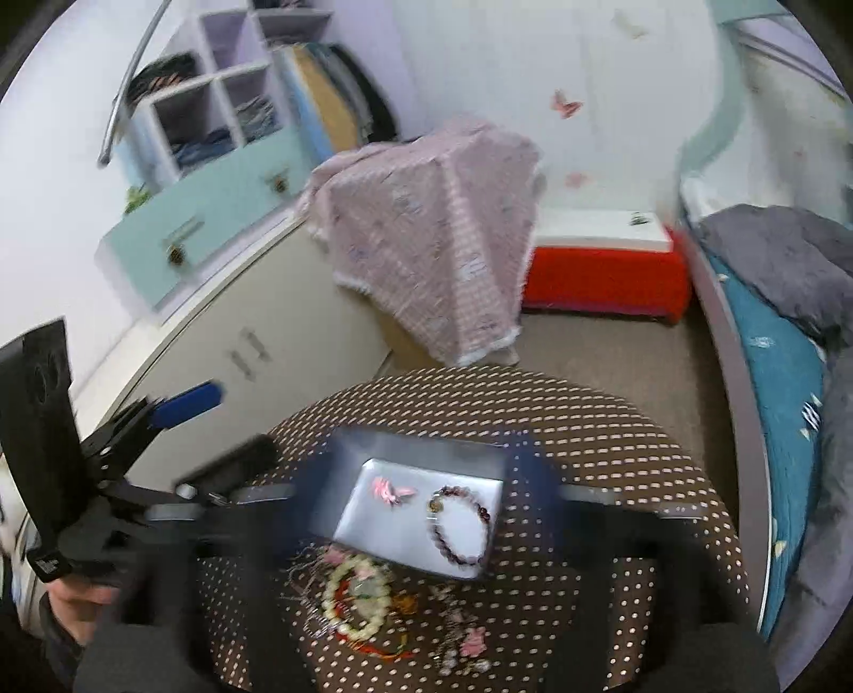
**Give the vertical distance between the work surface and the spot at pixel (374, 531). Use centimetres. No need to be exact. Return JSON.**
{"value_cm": 0}

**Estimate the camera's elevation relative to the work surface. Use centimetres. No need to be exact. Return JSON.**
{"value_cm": 26}

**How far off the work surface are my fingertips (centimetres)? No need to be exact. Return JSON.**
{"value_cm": 15}

